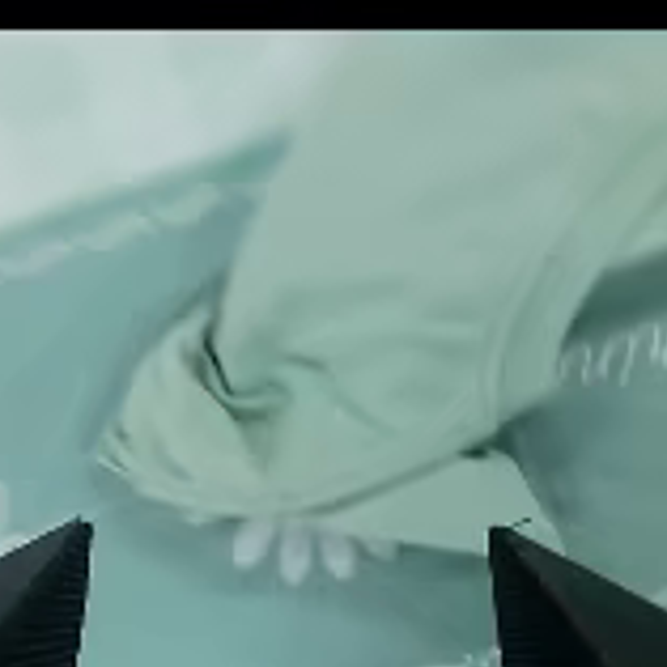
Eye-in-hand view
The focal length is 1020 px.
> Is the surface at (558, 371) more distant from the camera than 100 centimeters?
no
